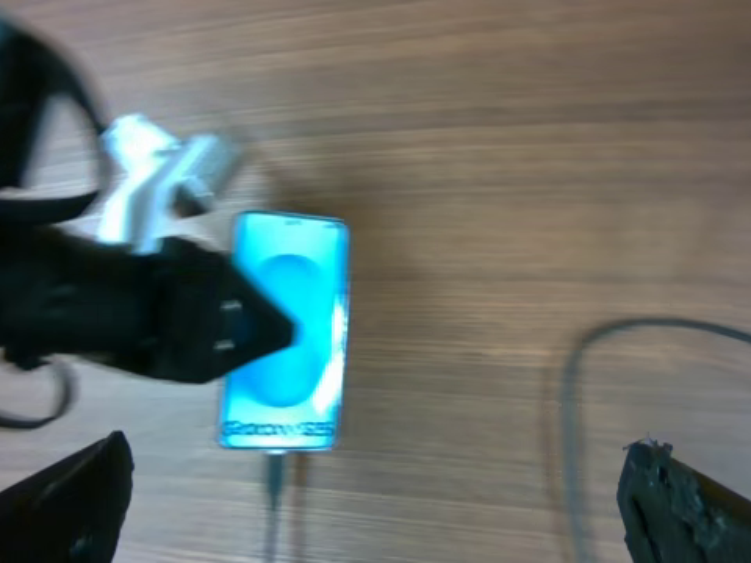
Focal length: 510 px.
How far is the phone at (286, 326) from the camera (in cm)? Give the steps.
Actual size: about 14.5 cm
Edge pixels: (277, 450), (296, 214)
Size in the image = sqrt((296 - 277)^2 + (450 - 214)^2) = 237 px
Depth = focal length * actual size / size in the image = 510 * 14.5 / 237 = 31.2 cm
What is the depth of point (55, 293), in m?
0.205
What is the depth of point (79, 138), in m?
0.389
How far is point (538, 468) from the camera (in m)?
0.298
